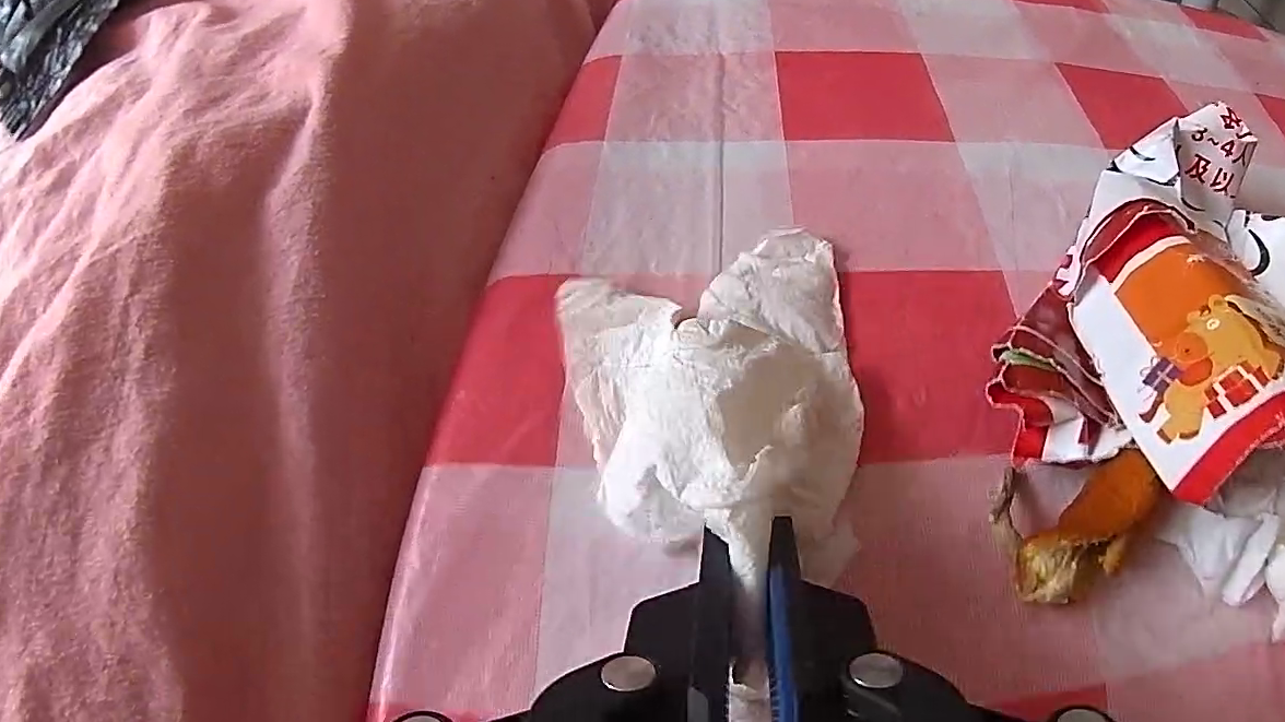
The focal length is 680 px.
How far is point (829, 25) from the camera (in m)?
0.24
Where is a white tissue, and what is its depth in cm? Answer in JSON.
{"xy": [724, 416], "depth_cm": 12.1}
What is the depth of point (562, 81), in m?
0.23
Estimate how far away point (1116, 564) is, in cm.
11.3
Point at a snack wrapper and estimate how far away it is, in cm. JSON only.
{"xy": [1179, 328], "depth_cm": 11.9}
